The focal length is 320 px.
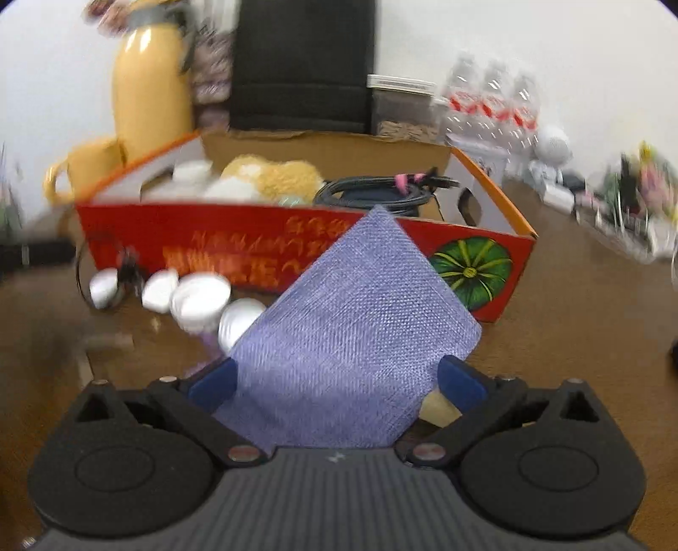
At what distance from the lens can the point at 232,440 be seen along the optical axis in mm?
60

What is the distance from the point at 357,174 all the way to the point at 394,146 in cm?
5.5

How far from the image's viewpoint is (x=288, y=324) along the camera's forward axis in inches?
5.18

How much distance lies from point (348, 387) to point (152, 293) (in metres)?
0.145

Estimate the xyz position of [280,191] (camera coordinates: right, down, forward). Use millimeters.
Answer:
(-48, -79, 254)

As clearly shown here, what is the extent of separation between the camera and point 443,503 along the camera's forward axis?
0.135 feet

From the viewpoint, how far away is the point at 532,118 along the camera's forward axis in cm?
40.6

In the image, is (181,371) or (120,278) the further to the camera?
(120,278)

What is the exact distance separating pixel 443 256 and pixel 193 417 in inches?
5.88

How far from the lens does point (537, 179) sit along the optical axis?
47.9 centimetres

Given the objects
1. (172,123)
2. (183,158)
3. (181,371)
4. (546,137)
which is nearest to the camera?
(181,371)

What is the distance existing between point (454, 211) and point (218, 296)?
0.784 feet

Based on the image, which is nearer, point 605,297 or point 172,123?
point 605,297

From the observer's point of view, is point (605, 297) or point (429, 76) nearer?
point (605, 297)

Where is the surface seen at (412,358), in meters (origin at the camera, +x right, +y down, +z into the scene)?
(0.032, 0.032, 0.133)

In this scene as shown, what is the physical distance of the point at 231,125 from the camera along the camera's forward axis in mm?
491

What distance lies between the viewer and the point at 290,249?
0.587ft

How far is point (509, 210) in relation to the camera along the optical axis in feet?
0.630

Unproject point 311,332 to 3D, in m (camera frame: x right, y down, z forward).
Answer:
(-0.011, 0.020, 0.132)

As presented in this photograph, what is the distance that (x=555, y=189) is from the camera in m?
0.425

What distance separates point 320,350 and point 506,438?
8.9cm

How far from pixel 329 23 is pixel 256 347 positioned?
45.7 centimetres

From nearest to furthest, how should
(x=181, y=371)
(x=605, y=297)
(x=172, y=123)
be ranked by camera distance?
1. (x=181, y=371)
2. (x=605, y=297)
3. (x=172, y=123)
